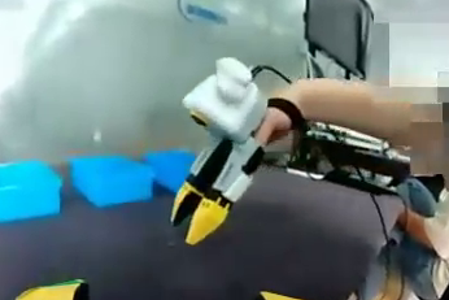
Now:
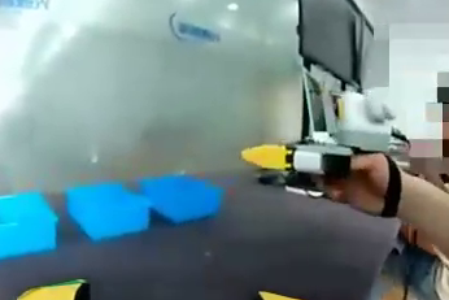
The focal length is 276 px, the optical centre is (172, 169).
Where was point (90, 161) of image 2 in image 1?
[92, 139]
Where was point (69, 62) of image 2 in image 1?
[76, 39]
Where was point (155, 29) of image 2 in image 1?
[162, 9]
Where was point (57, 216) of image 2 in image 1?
[62, 181]
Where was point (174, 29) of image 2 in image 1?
[182, 10]
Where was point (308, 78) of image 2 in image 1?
[312, 64]
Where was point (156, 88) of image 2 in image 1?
[162, 68]
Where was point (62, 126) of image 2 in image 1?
[68, 102]
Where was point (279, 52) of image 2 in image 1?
[285, 38]
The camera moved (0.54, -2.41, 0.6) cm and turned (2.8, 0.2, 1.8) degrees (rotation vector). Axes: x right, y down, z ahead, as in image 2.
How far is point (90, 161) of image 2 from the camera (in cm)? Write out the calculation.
Match in image 1: (92, 139)
Lens distortion: small
Corrected for the turn = (92, 139) rotated by (-2.8, -0.2, -1.8) degrees = (91, 155)
Disparity in y = 155 - 161 = -6 px, too small to triangulate
Estimated depth: about 76.7 cm
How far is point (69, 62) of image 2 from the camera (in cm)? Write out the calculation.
Match in image 1: (76, 39)
Lens distortion: too large to triangulate
Estimated depth: about 67.2 cm
